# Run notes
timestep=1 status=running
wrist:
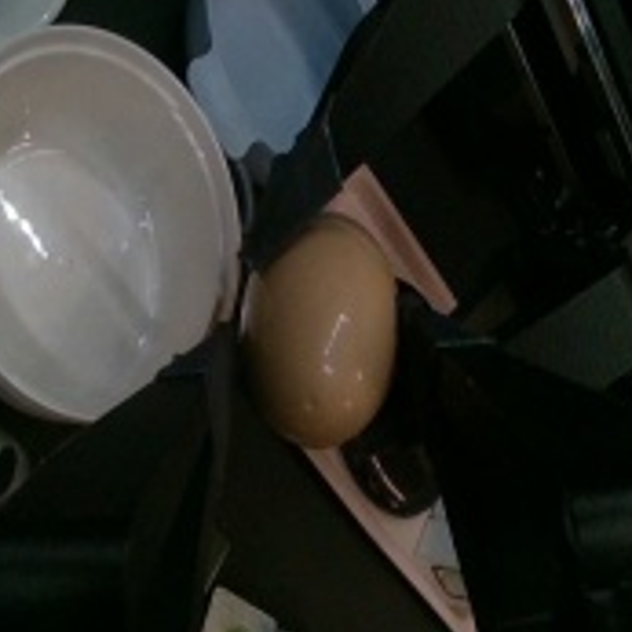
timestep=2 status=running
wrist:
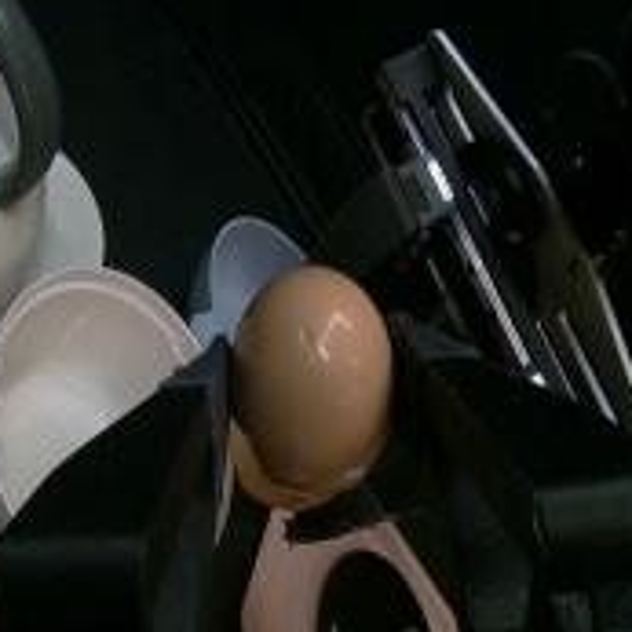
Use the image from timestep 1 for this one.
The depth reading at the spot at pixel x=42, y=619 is 7 cm.
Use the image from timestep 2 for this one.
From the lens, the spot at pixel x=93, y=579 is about 7 cm away.
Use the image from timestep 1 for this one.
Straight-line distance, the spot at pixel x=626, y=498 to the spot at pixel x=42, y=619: 7 cm.
